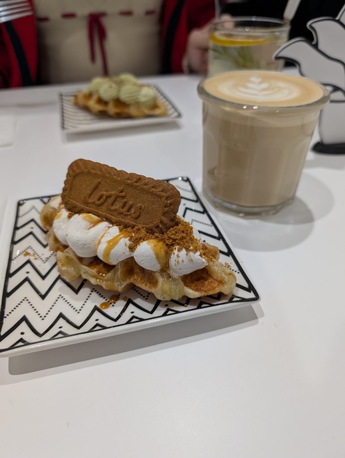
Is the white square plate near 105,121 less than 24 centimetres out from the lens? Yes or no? no
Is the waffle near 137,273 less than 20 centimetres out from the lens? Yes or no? no
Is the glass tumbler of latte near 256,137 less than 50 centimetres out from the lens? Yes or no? yes
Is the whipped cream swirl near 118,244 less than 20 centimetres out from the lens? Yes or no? no
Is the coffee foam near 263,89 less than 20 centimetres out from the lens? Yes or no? no
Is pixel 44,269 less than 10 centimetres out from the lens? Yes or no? no
